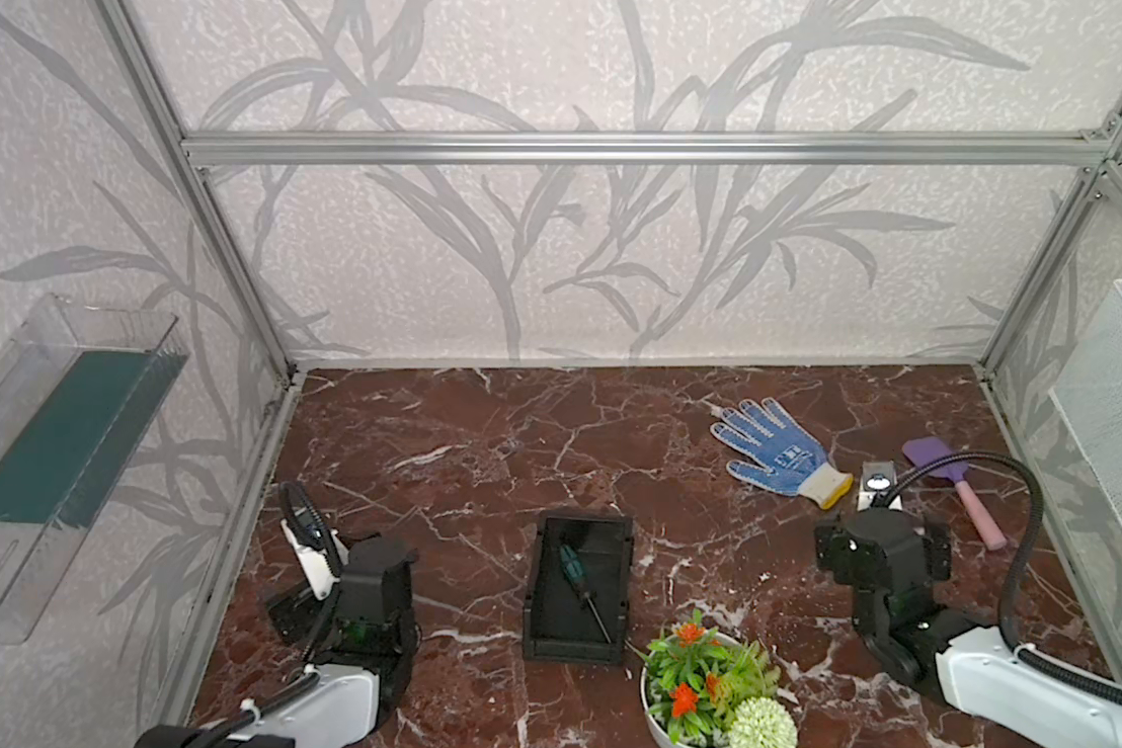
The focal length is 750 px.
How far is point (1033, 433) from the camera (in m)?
1.186
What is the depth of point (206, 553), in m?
1.057
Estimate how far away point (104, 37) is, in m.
0.835
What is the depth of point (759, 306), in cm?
119.7
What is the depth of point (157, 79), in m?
0.884
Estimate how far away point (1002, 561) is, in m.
1.009
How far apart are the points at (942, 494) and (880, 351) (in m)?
0.310
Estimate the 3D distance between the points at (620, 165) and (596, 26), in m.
0.182
